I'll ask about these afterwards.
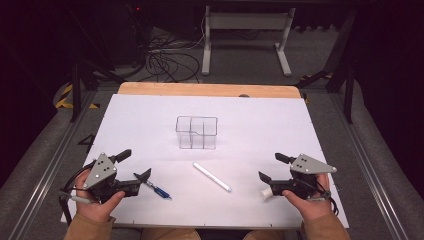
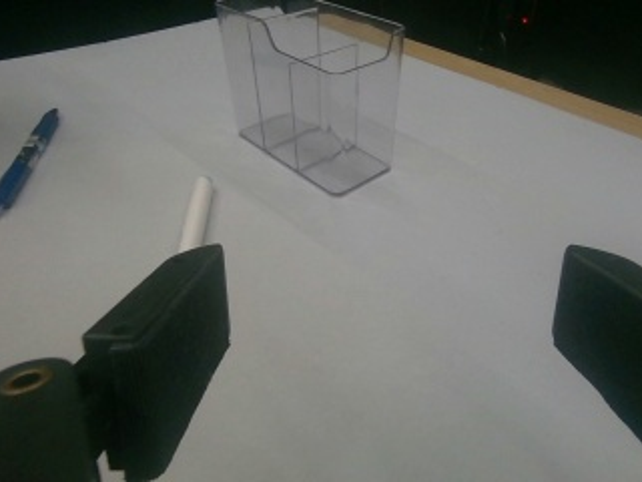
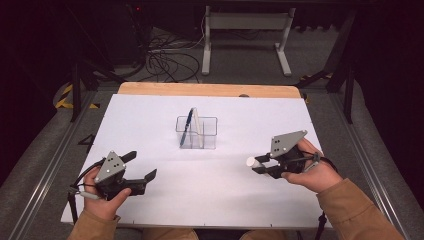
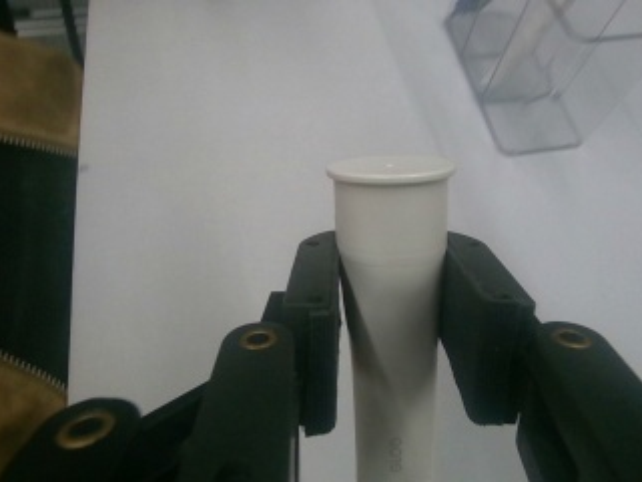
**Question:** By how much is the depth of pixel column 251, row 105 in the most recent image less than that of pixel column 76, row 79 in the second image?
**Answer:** 19.0 centimeters

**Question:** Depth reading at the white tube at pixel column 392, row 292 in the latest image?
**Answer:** around 9.0 centimeters

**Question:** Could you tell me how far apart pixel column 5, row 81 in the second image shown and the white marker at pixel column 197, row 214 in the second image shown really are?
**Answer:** around 34.0 centimeters

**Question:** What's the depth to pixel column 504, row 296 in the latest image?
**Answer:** around 7.3 centimeters

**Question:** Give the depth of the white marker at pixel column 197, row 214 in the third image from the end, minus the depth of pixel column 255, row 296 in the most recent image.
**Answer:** 5.6 centimeters

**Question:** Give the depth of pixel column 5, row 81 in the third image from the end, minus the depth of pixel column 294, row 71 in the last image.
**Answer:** 17.2 centimeters

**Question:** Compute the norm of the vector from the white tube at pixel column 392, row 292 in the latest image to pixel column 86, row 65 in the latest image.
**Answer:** around 28.0 centimeters

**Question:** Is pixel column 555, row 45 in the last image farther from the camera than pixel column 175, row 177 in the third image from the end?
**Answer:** no

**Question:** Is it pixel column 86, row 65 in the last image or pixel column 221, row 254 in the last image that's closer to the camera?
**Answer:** pixel column 221, row 254 in the last image

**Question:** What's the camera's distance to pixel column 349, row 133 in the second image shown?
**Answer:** around 27.7 centimeters

